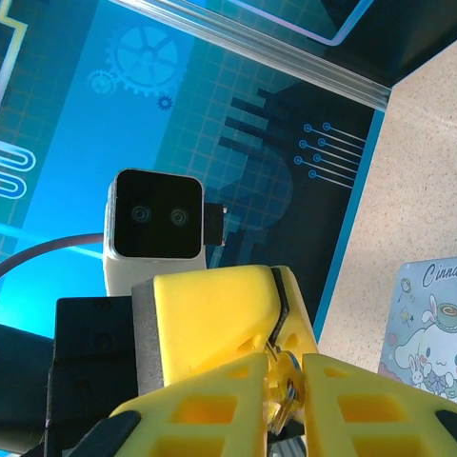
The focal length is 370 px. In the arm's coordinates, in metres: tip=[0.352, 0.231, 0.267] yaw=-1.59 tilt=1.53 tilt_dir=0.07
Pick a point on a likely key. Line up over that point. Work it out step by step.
Likely key: pixel (283, 392)
Going straight down, the gripper lands at: (284, 370)
Offset right in the image ≈ 0.003 m
Offset up in the image ≈ -0.009 m
Image right, in the arm's axes = (cos(yaw), sin(yaw)) = (cos(-1.59), sin(-1.59)) = (-0.019, -1.000)
Image up, in the arm's axes = (-sin(yaw), cos(yaw)) = (1.000, -0.019)
Move = offset right * image right + offset up * image up = 0.003 * (-0.019, -1.000) + (-0.009) * (1.000, -0.019) = (-0.009, -0.003) m
New position = tip + move = (0.352, 0.231) + (-0.009, -0.003) = (0.343, 0.228) m
Length of the move = sqrt((-0.009)^2 + (-0.003)^2) = 0.009 m
Lined up before the move (within 0.02 m)? 0.009 < 0.02, so yes
